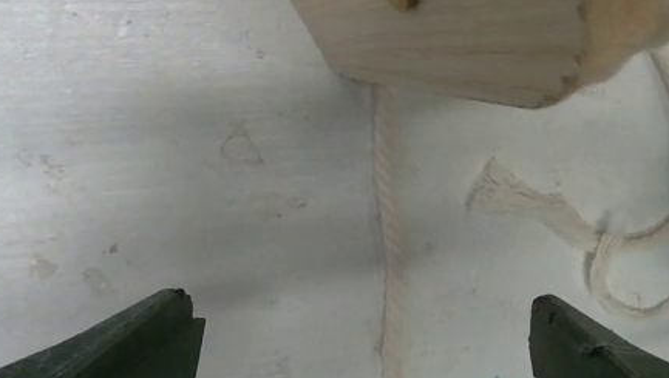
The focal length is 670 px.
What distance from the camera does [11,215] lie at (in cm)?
19.7

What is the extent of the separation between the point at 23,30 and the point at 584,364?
6.53 inches

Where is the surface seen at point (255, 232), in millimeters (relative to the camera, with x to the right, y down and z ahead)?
(-24, 14, 213)

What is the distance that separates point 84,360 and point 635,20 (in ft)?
0.286

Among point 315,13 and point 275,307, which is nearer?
point 315,13

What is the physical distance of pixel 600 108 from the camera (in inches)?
9.10

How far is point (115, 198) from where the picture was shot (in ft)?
0.662

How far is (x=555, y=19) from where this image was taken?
0.073 meters

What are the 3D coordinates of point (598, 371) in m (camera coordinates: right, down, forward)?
(0.039, 0.027, 0.095)

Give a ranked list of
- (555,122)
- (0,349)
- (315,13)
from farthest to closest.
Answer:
(555,122)
(0,349)
(315,13)

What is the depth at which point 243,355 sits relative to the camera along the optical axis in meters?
0.220

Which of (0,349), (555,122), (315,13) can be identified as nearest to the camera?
(315,13)

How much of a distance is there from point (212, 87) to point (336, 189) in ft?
0.161

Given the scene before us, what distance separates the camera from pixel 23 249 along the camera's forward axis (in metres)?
0.199

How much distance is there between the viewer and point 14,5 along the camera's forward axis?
0.187m

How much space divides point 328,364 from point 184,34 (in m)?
0.116

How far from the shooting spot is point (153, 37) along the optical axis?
196 millimetres

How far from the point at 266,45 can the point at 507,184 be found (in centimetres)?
9.4

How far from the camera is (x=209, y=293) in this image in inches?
8.42

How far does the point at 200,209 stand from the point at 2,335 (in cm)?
6.9

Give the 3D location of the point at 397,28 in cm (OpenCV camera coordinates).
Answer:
(1.2, -3.0, 12.6)

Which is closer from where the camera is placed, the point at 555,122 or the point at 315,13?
the point at 315,13
